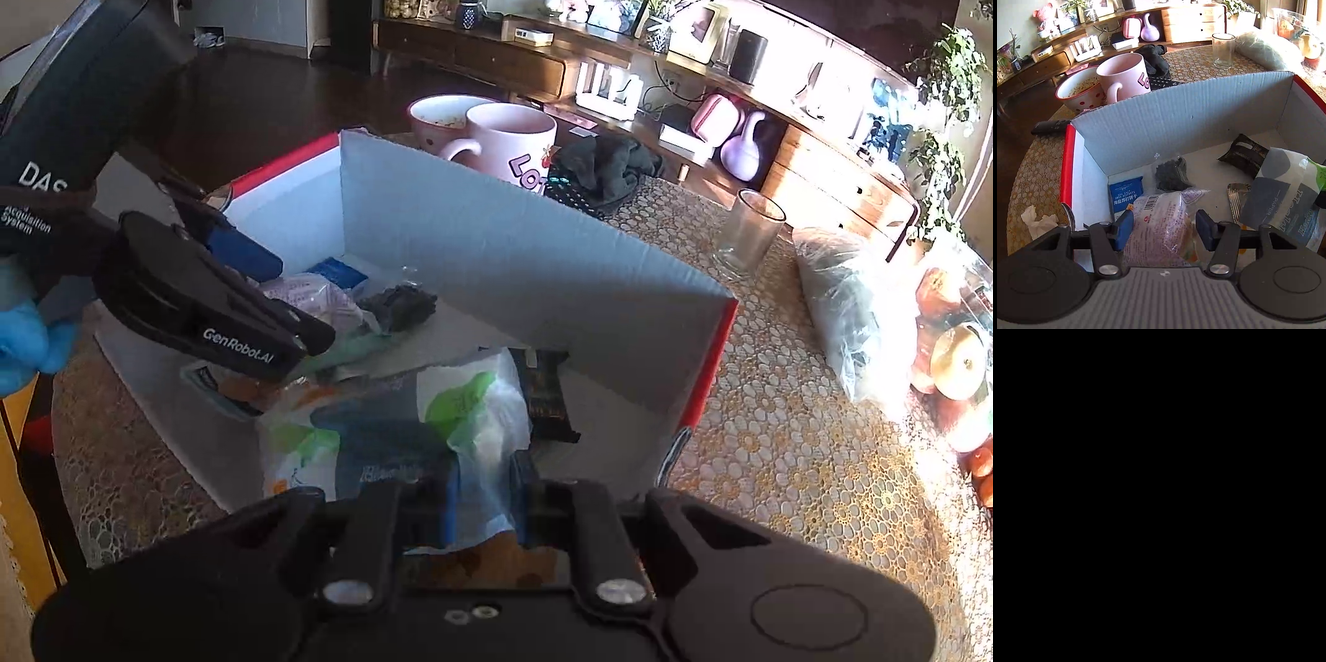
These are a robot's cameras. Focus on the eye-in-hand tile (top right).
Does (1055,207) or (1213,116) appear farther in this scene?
(1055,207)

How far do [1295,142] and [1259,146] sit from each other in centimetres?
6.6

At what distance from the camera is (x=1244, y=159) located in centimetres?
21.3

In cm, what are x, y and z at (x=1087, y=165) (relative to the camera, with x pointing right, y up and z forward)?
(-8.0, -0.1, 19.5)

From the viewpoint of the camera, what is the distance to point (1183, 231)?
0.405 ft

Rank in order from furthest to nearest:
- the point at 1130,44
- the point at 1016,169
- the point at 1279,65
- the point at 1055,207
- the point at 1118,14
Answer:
the point at 1130,44 > the point at 1118,14 > the point at 1016,169 > the point at 1279,65 > the point at 1055,207

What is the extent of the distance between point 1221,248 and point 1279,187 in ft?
0.298

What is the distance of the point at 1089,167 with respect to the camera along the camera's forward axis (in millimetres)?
200

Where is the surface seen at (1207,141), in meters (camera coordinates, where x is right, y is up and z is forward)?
(0.061, 0.031, 0.248)

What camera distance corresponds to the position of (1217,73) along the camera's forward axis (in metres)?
0.376

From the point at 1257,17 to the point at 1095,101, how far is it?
171.8cm

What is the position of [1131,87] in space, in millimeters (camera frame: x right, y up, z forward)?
(-46, 120, 274)

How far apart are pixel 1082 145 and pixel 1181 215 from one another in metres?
0.123

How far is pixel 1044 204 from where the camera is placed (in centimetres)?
25.3

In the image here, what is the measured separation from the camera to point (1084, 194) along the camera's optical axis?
16.4cm

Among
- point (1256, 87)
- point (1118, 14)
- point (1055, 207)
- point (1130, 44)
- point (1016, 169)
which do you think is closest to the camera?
point (1256, 87)

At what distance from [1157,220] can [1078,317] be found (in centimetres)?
9.4

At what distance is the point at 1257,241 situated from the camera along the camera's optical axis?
79 mm

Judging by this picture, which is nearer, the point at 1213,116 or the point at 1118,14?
the point at 1213,116

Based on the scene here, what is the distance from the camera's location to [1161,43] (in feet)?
4.348

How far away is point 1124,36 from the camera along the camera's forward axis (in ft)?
4.263

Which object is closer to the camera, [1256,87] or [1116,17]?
[1256,87]

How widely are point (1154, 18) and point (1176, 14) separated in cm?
18.5
